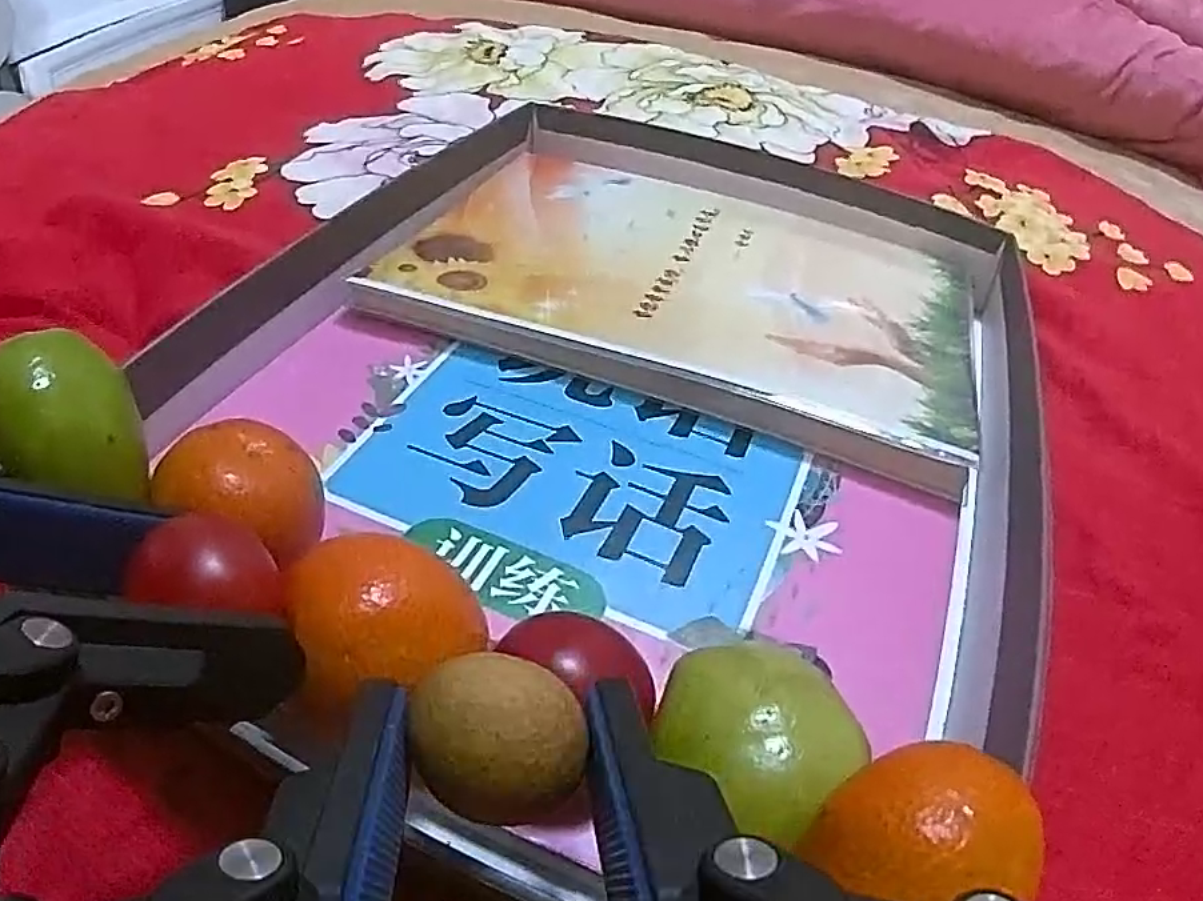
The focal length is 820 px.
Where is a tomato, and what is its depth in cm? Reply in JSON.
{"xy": [195, 560], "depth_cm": 13.2}
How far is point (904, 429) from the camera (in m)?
0.207
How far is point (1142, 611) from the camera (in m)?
0.170
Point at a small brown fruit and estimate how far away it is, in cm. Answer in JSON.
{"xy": [492, 723], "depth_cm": 10.5}
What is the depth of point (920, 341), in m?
0.249
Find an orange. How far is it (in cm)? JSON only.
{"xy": [928, 825], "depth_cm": 8.8}
